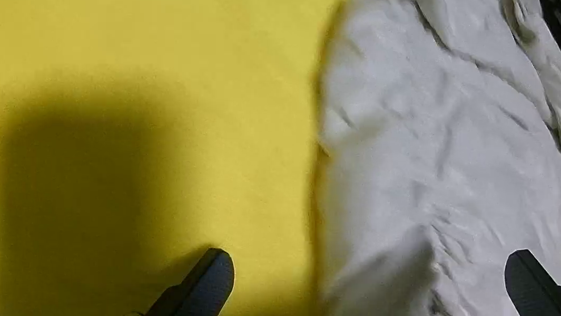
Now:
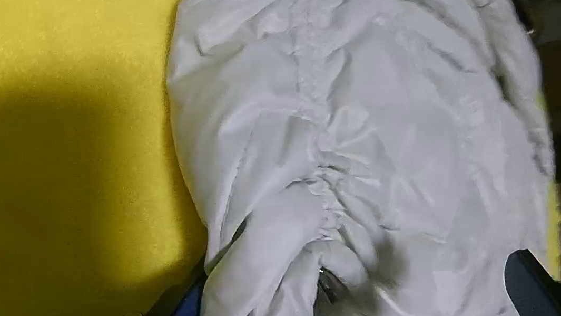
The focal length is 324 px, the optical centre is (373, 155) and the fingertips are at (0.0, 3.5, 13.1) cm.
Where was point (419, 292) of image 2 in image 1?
[490, 314]
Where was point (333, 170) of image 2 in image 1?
[440, 220]
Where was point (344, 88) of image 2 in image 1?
[446, 156]
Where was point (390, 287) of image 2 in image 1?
[470, 308]
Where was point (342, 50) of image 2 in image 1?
[444, 123]
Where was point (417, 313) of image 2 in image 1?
out of view
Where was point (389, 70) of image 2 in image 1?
[475, 136]
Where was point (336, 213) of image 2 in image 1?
[440, 251]
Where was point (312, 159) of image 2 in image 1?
[428, 211]
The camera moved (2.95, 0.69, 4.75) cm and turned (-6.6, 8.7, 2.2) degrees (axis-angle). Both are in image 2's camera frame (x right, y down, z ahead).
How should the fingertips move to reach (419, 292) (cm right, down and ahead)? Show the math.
Same point in image 1: (490, 314)
Lens distortion: too large to triangulate
Depth ≈ 15.5 cm
Right of the camera ≈ 2.4 cm
Down from the camera ≈ 7.1 cm
Offset = (right, down, depth) − fingertips = (2.4, 7.1, 15.5) − (0.0, 3.5, 13.1) = (2.4, 3.6, 2.4) cm
Between the fingers? no
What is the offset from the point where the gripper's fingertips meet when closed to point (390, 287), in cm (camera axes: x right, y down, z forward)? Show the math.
Same point in image 1: (470, 308)
Lens distortion: too large to triangulate
Depth ≈ 14.3 cm
Right of the camera ≈ 0.8 cm
Down from the camera ≈ 6.2 cm
Offset = (right, down, depth) − fingertips = (0.8, 6.2, 14.3) − (0.0, 3.5, 13.1) = (0.8, 2.7, 1.2) cm
Between the fingers? no
